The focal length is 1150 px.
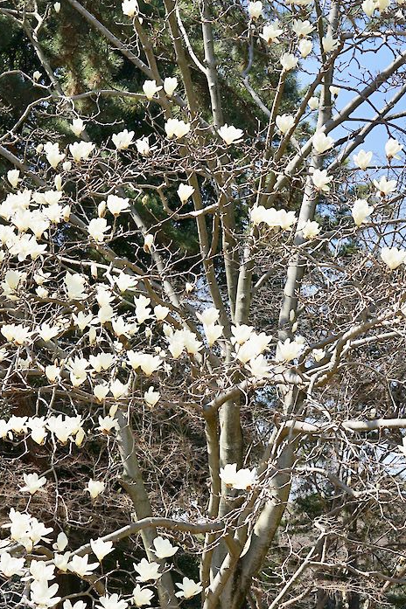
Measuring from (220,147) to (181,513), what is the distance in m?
3.22

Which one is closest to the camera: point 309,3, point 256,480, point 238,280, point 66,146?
point 256,480

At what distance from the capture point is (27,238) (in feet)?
13.7

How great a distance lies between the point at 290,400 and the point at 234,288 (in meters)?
2.47

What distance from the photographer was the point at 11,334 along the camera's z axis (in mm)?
3890

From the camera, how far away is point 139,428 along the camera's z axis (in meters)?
7.87

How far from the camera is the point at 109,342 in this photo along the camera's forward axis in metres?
5.43

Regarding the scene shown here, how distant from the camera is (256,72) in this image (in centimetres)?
926

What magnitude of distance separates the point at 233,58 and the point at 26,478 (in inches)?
200

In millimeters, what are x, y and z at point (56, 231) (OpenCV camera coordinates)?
(-866, -431, 6901)

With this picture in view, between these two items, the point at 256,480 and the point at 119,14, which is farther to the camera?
the point at 119,14

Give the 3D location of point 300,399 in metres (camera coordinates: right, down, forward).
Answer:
(0.48, 0.46, 5.59)

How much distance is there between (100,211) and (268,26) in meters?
1.68

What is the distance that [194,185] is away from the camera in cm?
632

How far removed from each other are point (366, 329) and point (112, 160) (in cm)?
135

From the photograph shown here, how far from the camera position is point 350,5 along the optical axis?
20.6 feet

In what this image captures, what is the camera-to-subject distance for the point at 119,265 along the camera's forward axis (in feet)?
18.2

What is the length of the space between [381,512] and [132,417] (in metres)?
2.16

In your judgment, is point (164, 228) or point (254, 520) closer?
point (254, 520)

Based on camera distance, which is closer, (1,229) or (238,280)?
(1,229)

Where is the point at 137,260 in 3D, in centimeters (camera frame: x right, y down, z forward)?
(-46, -30, 819)

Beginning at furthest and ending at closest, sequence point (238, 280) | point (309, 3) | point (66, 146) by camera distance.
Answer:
point (66, 146) > point (238, 280) > point (309, 3)

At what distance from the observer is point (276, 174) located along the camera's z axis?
6.56 meters
